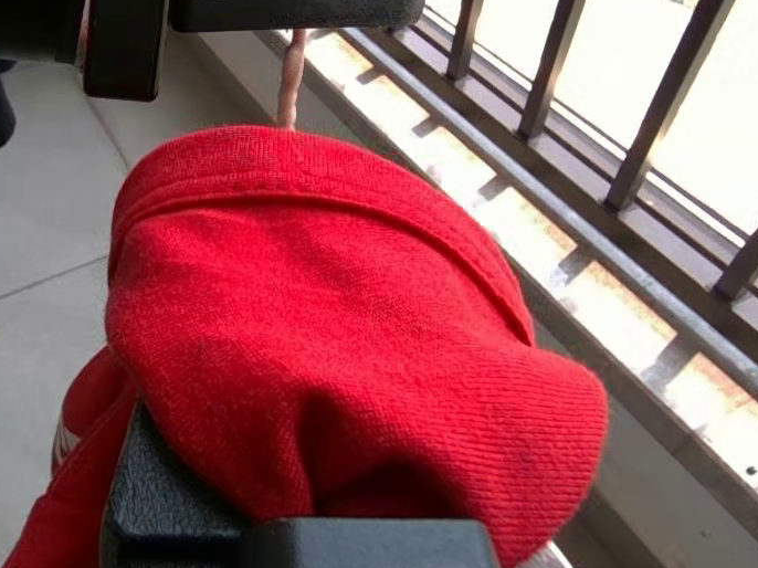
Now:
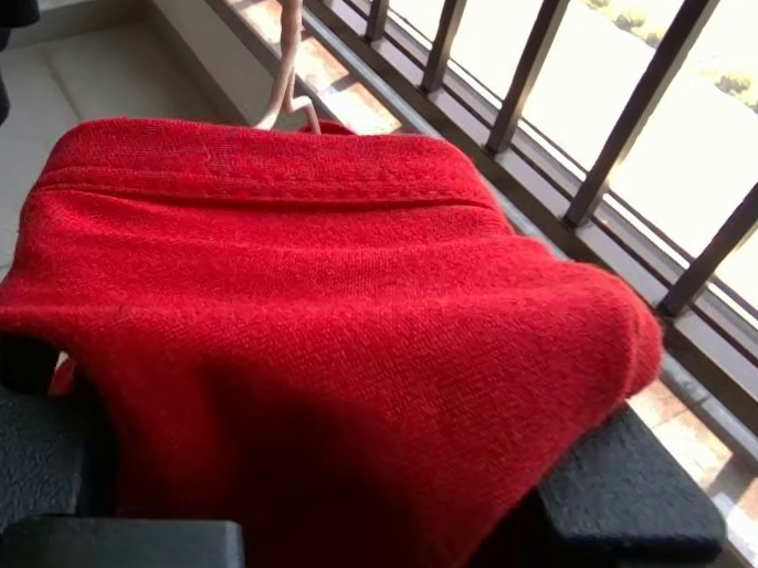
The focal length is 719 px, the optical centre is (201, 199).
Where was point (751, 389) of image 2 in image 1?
out of view
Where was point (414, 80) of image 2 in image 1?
[440, 67]
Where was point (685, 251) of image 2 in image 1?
[739, 228]
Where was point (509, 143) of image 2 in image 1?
[543, 126]
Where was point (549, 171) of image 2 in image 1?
[587, 153]
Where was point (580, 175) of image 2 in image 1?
[620, 154]
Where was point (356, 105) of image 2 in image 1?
[382, 98]
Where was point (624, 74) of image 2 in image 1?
[660, 46]
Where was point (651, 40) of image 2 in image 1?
[686, 7]
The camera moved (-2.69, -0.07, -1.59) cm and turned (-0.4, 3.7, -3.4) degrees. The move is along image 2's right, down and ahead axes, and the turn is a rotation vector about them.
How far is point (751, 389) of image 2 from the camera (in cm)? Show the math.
Same point in image 1: out of view, so can't triangulate
Depth: about 63.9 cm
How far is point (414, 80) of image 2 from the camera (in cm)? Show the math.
Same point in image 1: (440, 67)
Lens distortion: small
Without the rotation = (440, 67) rotated by (0.4, -3.7, 3.4) degrees = (397, 77)
Disparity in x = 397 - 414 = -17 px
Pixels from centre = 397 - 201 = 196 px
Depth = (focal length * move right - pixels from centre * move ahead) / disparity = (719 * (-2.69) - 196 * (-1.59)) / (-17) = (-1934.11 - (-311.64)) / (-17) = -1622.47 / (-17) = 95.4 cm
